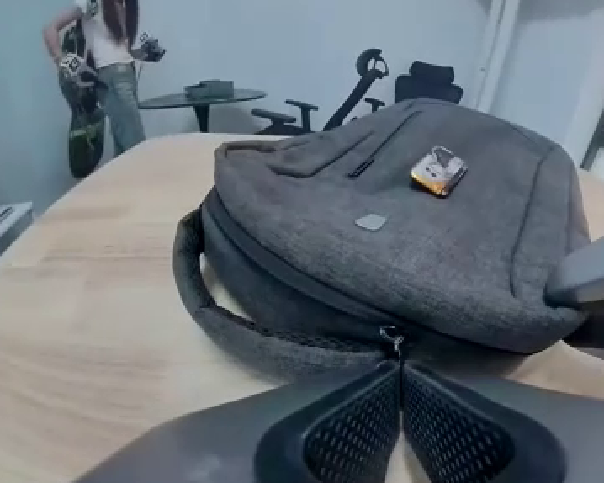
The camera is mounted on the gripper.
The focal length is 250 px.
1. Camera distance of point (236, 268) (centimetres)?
Approximately 16 centimetres.
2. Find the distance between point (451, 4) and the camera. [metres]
Point (451, 4) sits about 1.23 metres away.
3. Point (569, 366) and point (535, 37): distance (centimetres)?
Estimated: 201 centimetres.
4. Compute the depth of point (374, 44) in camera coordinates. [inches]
I'd say 60 inches.
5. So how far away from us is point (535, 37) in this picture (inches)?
The depth is 34 inches.
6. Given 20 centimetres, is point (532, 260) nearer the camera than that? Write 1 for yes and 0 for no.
1
